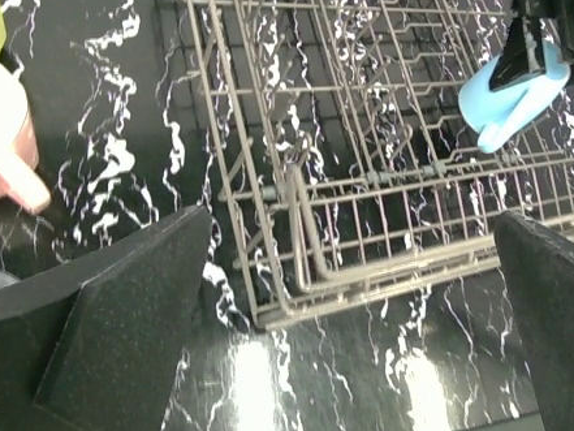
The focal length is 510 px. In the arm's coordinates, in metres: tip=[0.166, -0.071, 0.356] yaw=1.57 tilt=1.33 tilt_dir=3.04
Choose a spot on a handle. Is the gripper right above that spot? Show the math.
Handle: at (26, 188)
Going straight down, the gripper lands at: (202, 336)
Offset right in the picture ≈ -0.142 m
Offset up in the picture ≈ 0.081 m
Picture right, in the arm's axes = (cos(yaw), sin(yaw)) = (cos(1.57), sin(1.57)) = (0.001, 1.000)
Picture up, in the arm's axes = (-sin(yaw), cos(yaw)) = (-1.000, 0.001)
Move = offset right * picture right + offset up * picture up = -0.142 * (0.001, 1.000) + 0.081 * (-1.000, 0.001) = (-0.081, -0.142) m
Goal = tip + move = (0.166, -0.071) + (-0.081, -0.142) = (0.085, -0.213) m
Distance to move = sqrt((-0.081)^2 + (-0.142)^2) = 0.163 m
Lined up (within 0.02 m)? 0.163 >= 0.02, so no
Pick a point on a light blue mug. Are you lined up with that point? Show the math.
Light blue mug: at (497, 113)
Going straight down, the gripper lands at: (202, 336)
Offset right in the picture ≈ 0.261 m
Offset up in the picture ≈ 0.227 m
Picture right, in the arm's axes = (cos(yaw), sin(yaw)) = (cos(1.57), sin(1.57)) = (0.001, 1.000)
Picture up, in the arm's axes = (-sin(yaw), cos(yaw)) = (-1.000, 0.001)
Move = offset right * picture right + offset up * picture up = 0.261 * (0.001, 1.000) + 0.227 * (-1.000, 0.001) = (-0.227, 0.261) m
Goal = tip + move = (0.166, -0.071) + (-0.227, 0.261) = (-0.061, 0.190) m
Distance to move = sqrt((-0.227)^2 + 0.261^2) = 0.346 m
Lined up (within 0.02 m)? 0.346 >= 0.02, so no
